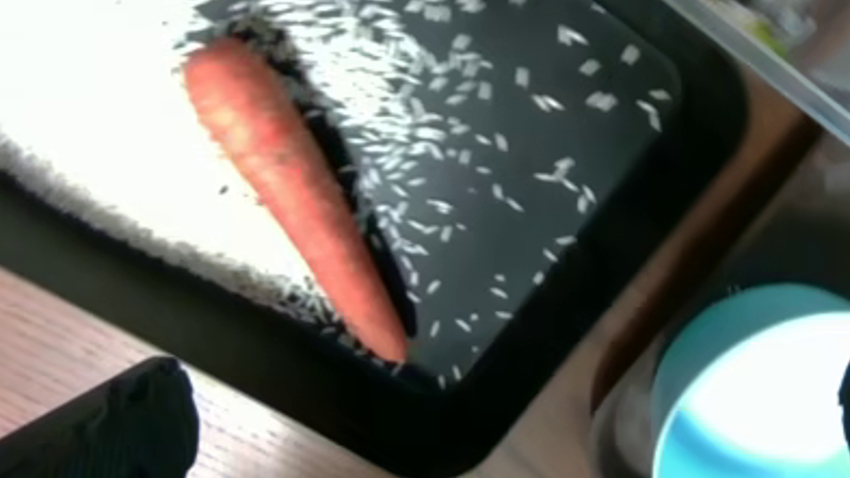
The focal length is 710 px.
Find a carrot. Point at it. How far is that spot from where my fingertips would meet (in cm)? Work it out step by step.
Where the fingertips would meet: pixel (506, 392), depth: about 9.5 cm
Carrot: pixel (245, 111), depth: about 22.4 cm
Ahead = object depth - fingertip depth = 22.4 - 9.5 = 12.9 cm
Right of the fingertips: about -8.5 cm
Down from the fingertips: about -4.4 cm
Total distance = sqrt(ahead^2 + right^2 + down^2) = sqrt(12.9^2 + (-8.5)^2 + (-4.4)^2) = 16.1 cm
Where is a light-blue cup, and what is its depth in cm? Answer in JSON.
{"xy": [755, 474], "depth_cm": 30.3}
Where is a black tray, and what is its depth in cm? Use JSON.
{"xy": [425, 431], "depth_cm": 27.5}
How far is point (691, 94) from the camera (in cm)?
26.0
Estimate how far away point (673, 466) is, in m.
0.287
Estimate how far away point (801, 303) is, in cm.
25.5
